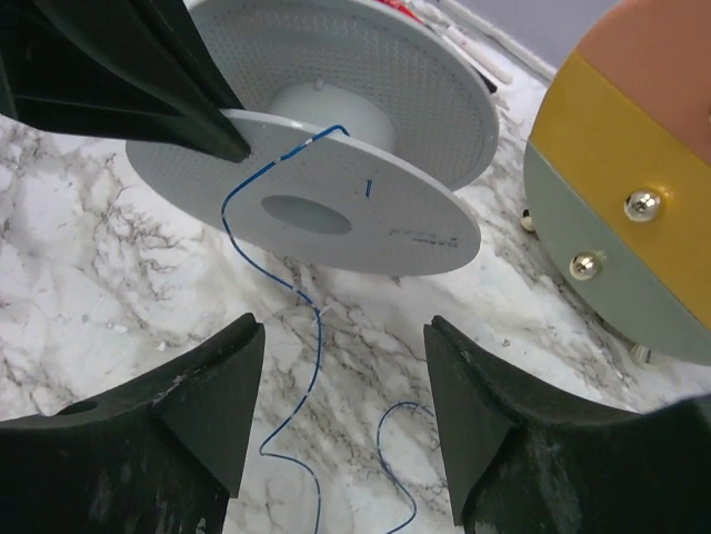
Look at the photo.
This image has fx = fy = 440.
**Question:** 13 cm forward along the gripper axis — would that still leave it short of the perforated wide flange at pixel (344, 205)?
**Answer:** nope

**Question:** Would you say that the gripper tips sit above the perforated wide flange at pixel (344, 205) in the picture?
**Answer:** nope

